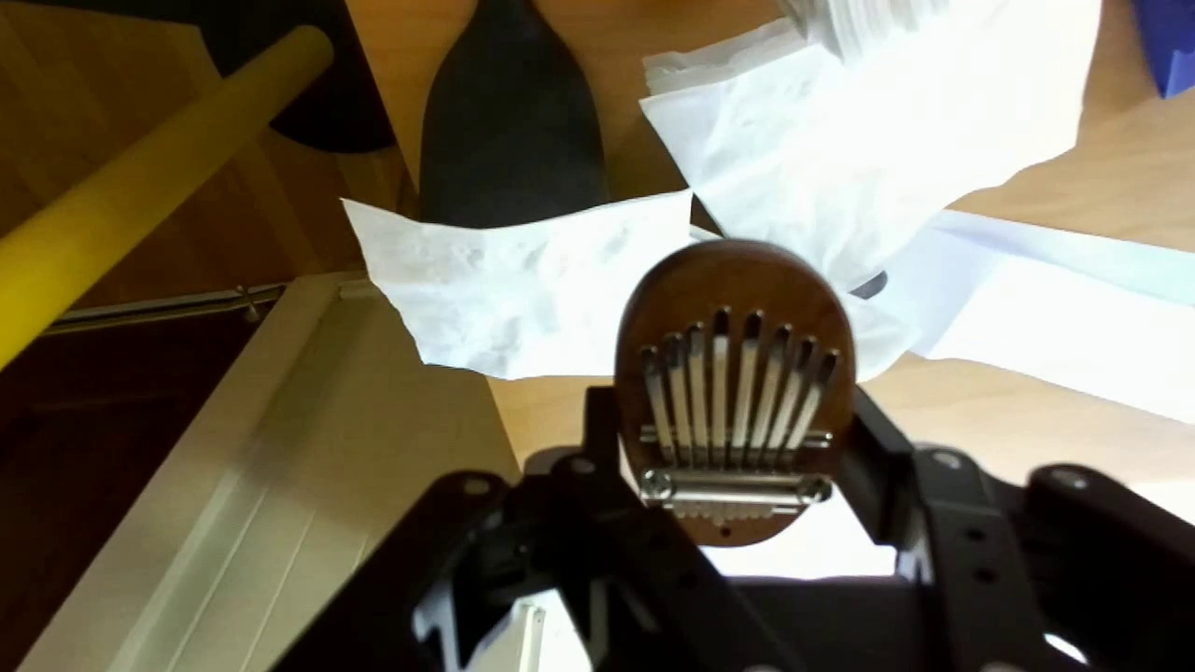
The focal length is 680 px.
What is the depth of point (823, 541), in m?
0.553
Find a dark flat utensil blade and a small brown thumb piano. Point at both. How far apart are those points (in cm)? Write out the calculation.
Dark flat utensil blade: pixel (509, 131), depth ≈ 31.8 cm
Small brown thumb piano: pixel (733, 386), depth ≈ 14.7 cm
Gap across the image ≈ 12.9 cm
Depth gap = 31.8 - 14.7 = 17.1 cm
Distance = √(gap across the image² + depth gap²) = √(12.9² + 17.1²) = 21.4 cm
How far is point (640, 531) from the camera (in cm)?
9.7
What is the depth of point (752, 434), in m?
0.150
